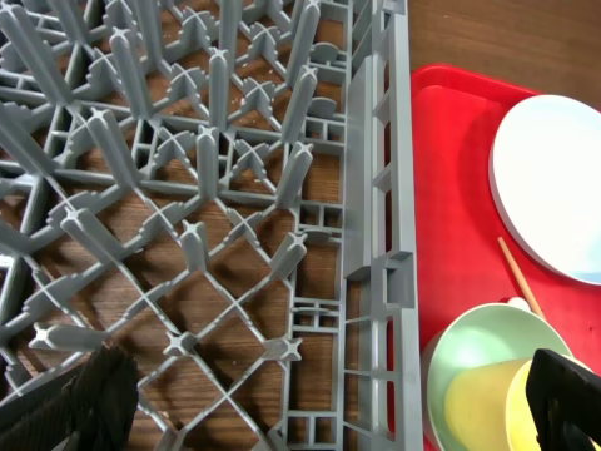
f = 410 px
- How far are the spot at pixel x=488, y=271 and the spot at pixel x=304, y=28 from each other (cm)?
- 23.4 cm.
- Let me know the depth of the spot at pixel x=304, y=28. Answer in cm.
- 26.5 cm.
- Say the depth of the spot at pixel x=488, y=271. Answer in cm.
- 32.4 cm.
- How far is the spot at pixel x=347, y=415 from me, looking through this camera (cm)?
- 26.2 cm.
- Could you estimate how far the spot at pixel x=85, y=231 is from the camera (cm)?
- 19.8 cm.
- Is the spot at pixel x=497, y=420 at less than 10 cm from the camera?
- Nope.
